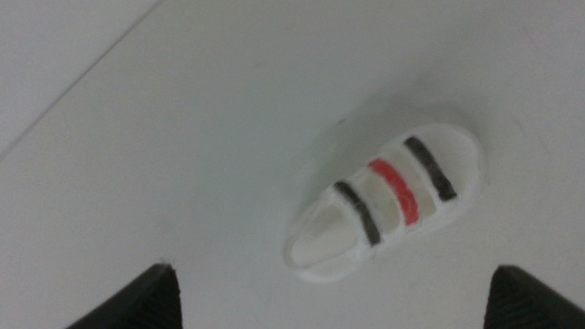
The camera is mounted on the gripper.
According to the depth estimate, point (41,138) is 40.5 cm from the camera.
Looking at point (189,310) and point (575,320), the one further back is point (189,310).
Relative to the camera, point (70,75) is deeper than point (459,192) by 11.8 cm.
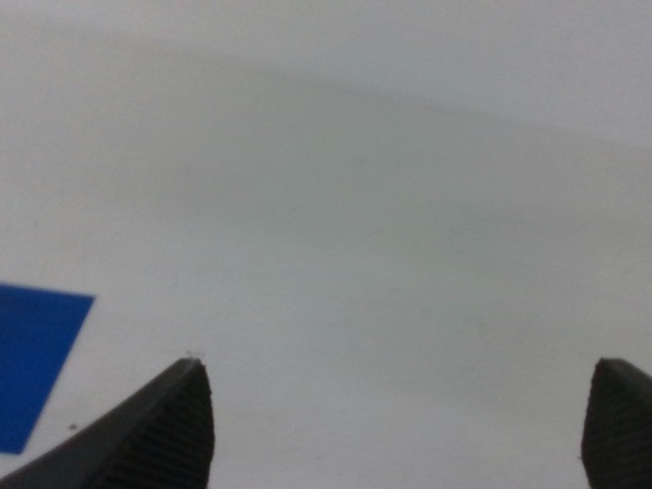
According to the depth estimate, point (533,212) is 49.2 cm from the camera.
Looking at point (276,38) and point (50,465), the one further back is point (276,38).
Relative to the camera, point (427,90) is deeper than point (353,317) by 17.4 cm.
